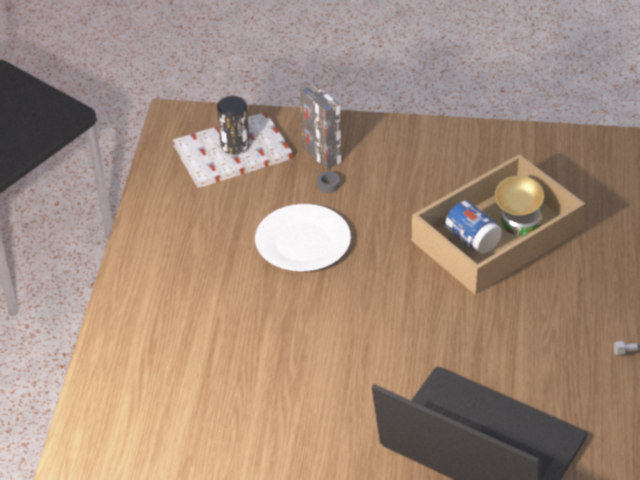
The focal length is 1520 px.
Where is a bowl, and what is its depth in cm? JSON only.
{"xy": [519, 195], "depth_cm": 321.3}
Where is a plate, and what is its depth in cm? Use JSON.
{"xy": [302, 237], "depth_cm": 320.3}
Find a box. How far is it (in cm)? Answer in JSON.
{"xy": [320, 126], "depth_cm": 329.2}
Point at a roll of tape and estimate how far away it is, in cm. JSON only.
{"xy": [328, 177], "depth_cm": 332.7}
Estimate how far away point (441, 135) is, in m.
3.43
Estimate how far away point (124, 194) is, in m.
3.32
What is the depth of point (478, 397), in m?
2.87
